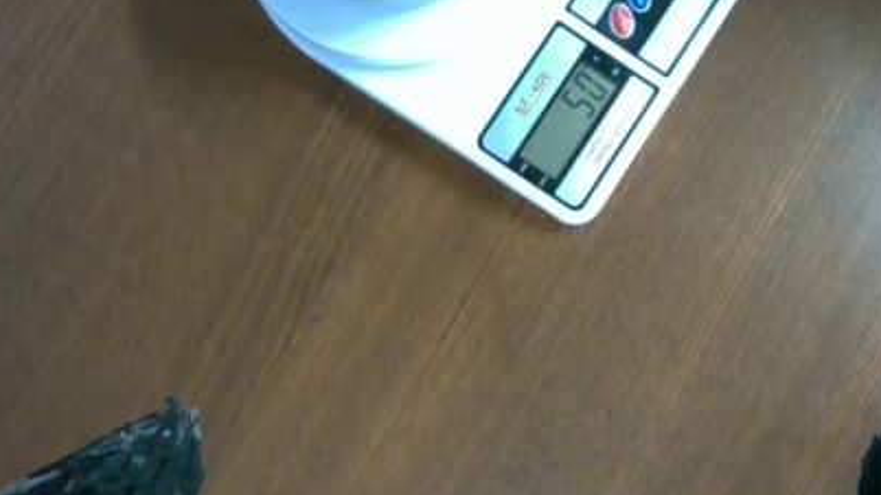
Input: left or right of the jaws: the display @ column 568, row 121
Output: Right.
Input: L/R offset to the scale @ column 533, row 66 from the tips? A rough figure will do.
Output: Left by 4 millimeters.
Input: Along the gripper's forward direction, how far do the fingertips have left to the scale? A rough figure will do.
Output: Roughly 243 millimeters.
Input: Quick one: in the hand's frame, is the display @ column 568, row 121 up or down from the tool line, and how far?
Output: Down by 33 millimeters.
